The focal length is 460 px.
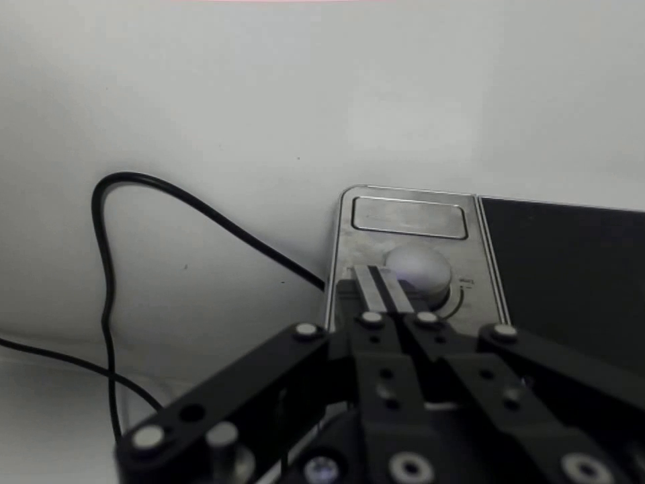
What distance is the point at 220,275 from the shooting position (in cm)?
37.0

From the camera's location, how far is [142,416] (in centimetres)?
47.8

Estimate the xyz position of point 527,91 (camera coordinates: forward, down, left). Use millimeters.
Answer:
(244, -76, -103)

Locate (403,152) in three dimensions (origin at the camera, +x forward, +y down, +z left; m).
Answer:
(0.274, -0.052, -0.047)

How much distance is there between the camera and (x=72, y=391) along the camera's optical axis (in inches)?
19.49

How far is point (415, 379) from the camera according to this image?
9.6cm

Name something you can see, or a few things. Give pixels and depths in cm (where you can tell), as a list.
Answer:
- black power cable (241, 234)
- silver microwave (409, 216): 25.6 cm

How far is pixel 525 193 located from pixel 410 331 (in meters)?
0.197

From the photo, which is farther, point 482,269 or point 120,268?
point 120,268

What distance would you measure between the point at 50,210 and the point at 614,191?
37.9cm

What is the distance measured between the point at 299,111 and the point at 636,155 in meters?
0.184

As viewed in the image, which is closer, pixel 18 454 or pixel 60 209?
pixel 60 209

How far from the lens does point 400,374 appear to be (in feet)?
0.318

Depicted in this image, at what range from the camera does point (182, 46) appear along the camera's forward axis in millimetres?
239

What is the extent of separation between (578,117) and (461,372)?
0.205 meters

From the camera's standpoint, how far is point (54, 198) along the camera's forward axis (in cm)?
32.5

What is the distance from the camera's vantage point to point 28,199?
1.079ft
